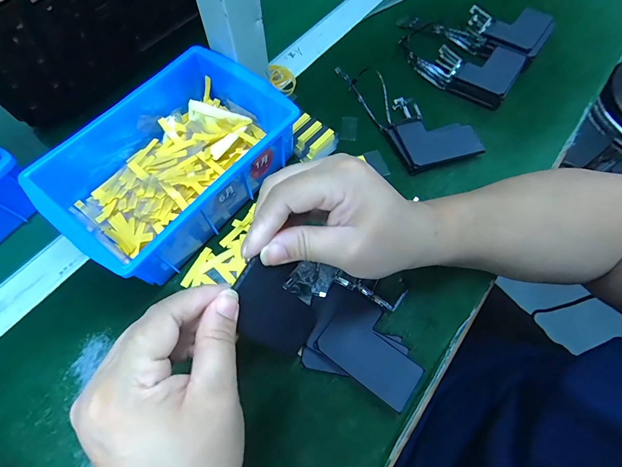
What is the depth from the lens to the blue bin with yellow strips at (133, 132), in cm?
29.8
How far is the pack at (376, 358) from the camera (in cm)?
24.7
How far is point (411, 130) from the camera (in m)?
0.34
